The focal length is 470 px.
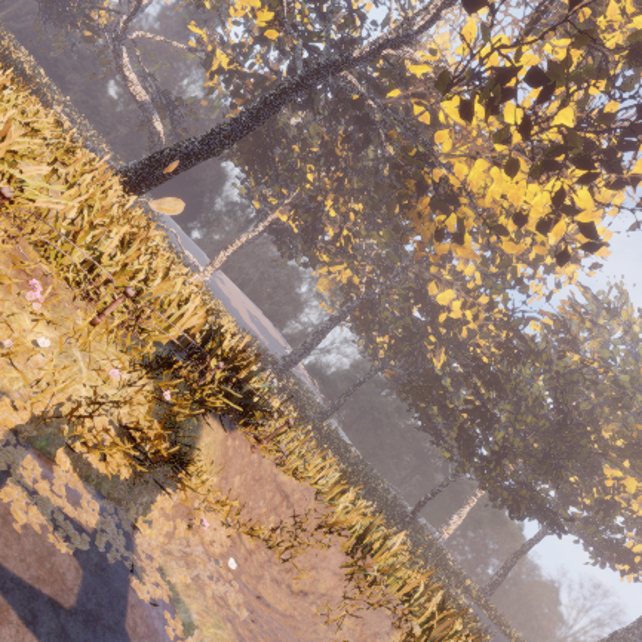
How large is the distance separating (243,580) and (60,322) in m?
5.10

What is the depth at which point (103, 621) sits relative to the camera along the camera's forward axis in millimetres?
4375

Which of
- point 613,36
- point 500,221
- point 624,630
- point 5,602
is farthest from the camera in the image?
point 624,630

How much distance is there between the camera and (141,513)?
6478mm

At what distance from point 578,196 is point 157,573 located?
1818cm

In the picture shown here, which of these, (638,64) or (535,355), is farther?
(535,355)

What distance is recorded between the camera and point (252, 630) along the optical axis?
6.47 metres

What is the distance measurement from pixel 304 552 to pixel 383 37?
62.8ft

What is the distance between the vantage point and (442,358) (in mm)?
41235

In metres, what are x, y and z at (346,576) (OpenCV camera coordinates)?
(0.54, 5.50, 9.90)

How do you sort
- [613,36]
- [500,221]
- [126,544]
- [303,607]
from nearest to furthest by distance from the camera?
[126,544], [303,607], [613,36], [500,221]

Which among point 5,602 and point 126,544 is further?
point 126,544

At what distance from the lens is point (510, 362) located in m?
37.0

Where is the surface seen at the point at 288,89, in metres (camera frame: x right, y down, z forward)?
(-1.32, -9.34, 19.86)

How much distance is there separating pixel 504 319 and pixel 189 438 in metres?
40.9

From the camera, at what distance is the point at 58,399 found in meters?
5.96

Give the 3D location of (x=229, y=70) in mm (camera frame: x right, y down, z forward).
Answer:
(-8246, -22349, 43932)

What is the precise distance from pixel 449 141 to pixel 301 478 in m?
15.3

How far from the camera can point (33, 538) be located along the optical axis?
14.3ft

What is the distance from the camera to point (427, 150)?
20511mm

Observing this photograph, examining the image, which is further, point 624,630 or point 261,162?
point 261,162

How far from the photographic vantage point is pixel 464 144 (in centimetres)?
1928

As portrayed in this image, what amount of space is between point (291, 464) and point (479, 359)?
25.1m
